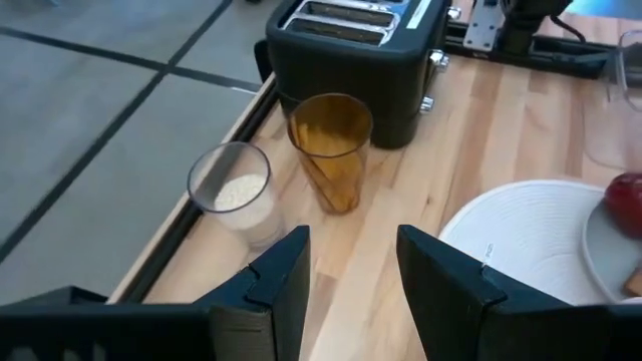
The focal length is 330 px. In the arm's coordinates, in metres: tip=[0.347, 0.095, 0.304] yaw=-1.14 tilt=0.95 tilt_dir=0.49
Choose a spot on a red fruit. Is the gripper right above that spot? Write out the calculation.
Red fruit: pixel (623, 196)
Spot straight below the gripper: (354, 355)
Error right in the picture ≈ 0.325 m
Error up in the picture ≈ 0.157 m
Picture right, in the arm's axes = (cos(yaw), sin(yaw)) = (cos(-1.14), sin(-1.14)) = (0.418, -0.909)
Picture up, in the arm's axes = (-sin(yaw), cos(yaw)) = (0.909, 0.418)
Move = error right * picture right + error up * picture up = 0.325 * (0.418, -0.909) + 0.157 * (0.909, 0.418) = (0.279, -0.230) m
New position = tip + move = (0.347, 0.095) + (0.279, -0.230) = (0.626, -0.135) m
Distance to move = sqrt(0.279^2 + (-0.230)^2) = 0.362 m
Lined up (within 0.02 m)? 0.362 >= 0.02, so no
